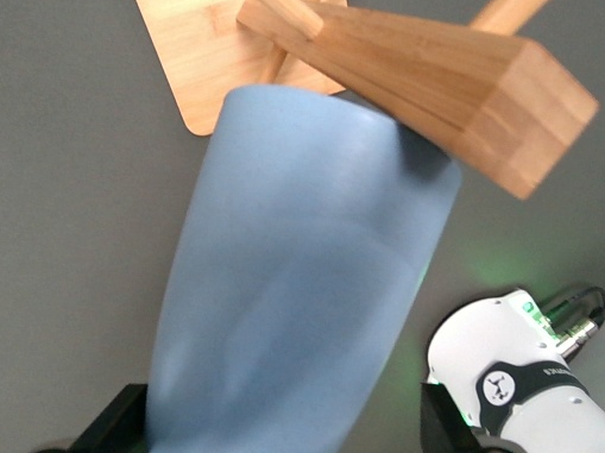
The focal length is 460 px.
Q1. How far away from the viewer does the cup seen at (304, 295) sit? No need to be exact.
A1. About 115 mm

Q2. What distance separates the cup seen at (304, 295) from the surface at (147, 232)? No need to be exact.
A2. About 359 mm

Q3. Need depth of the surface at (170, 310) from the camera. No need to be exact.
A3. About 133 mm

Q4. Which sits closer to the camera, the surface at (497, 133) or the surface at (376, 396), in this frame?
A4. The surface at (497, 133)

